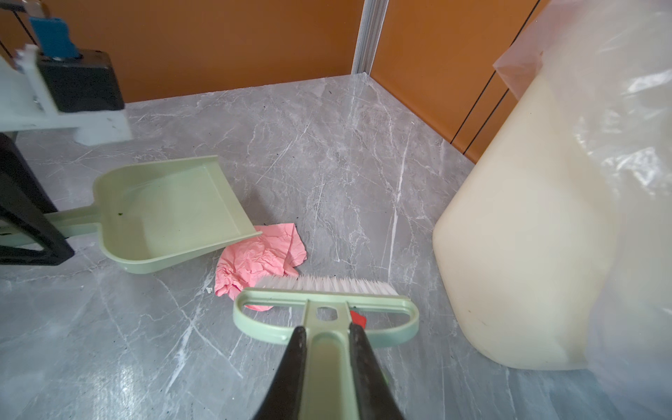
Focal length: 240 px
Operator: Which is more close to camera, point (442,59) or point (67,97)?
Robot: point (67,97)
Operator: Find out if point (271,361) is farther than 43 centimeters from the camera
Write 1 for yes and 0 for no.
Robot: 0
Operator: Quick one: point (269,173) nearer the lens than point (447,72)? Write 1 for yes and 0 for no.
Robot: 1
